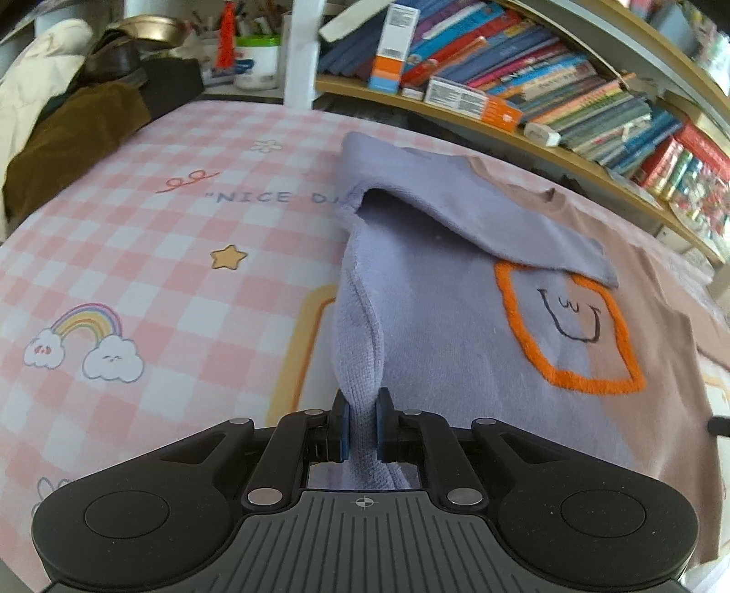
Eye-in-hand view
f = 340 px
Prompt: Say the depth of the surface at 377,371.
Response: approx. 12.9 centimeters

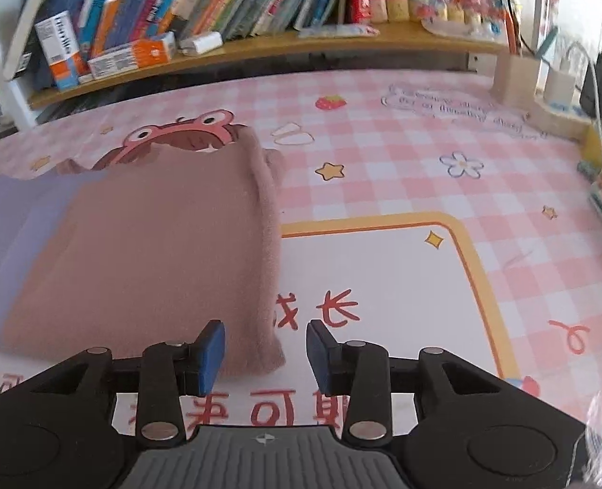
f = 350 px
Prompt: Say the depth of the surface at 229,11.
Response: approx. 47.8 centimeters

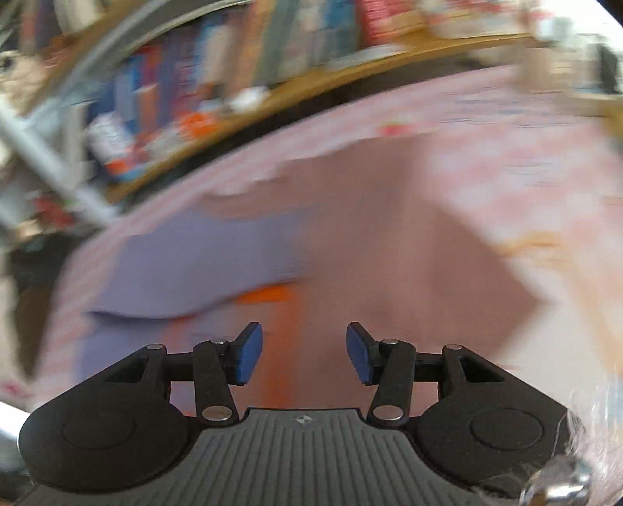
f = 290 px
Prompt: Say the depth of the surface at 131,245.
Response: approx. 39.7 centimeters

